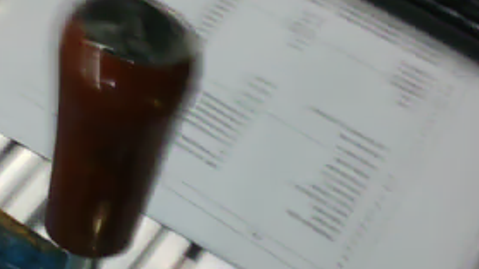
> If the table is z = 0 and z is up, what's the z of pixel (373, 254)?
0.0 inches
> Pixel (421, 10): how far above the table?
0.7 inches
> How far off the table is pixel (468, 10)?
0.8 inches
